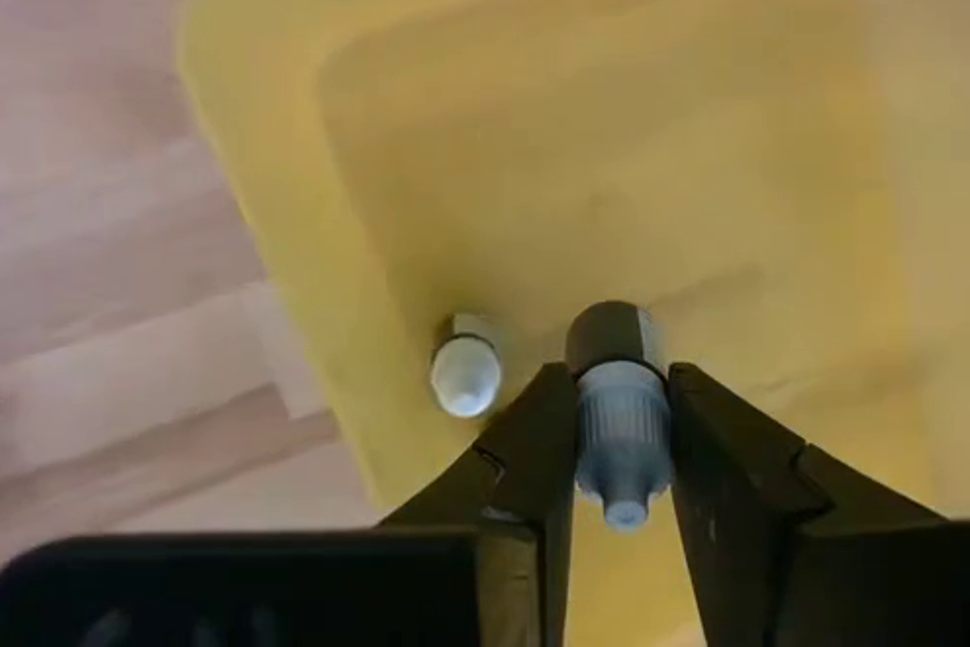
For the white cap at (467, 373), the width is 1.8 centimeters.
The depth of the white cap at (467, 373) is 16.3 centimeters.
